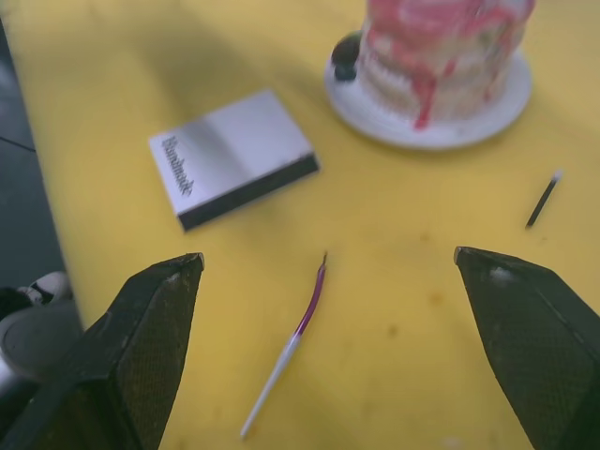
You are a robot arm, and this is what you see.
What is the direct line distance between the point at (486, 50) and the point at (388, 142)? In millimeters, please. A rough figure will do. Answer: About 67 mm.
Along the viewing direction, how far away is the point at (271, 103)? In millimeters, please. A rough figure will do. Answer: About 235 mm.
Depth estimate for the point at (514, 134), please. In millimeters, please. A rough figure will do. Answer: About 212 mm.
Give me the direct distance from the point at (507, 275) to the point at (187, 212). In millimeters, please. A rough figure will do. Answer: About 159 mm.
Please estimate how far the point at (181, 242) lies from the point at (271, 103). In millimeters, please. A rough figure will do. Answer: About 105 mm.
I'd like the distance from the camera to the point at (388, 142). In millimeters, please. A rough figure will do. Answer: About 217 mm.
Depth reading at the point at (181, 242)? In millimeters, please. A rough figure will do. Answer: About 198 mm.
